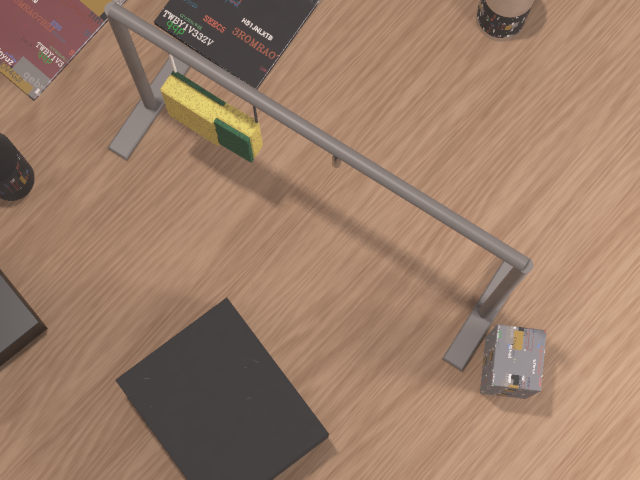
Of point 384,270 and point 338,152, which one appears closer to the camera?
point 338,152

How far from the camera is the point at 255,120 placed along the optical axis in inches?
66.61

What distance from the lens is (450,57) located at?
2.014m

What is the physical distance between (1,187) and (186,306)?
0.281m

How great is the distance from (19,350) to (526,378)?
2.131 feet

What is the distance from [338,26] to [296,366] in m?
0.461

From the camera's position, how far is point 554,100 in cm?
200.4

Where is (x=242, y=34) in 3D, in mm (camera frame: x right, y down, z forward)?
(-103, -274, 2006)

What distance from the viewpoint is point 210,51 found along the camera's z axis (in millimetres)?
2001

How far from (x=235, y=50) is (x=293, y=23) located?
0.281ft

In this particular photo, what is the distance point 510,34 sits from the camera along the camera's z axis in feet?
6.538

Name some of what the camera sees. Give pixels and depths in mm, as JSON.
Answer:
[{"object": "sponge", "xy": [192, 105], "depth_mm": 1706}]

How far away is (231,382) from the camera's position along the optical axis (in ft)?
6.028

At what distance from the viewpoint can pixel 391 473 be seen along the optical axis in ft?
6.287

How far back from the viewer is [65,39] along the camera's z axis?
2.005 m

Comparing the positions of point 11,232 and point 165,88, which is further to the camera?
point 11,232

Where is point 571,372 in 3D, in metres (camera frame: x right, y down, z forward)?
(0.325, 0.171, 1.940)

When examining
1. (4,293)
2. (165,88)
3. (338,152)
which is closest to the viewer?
(338,152)
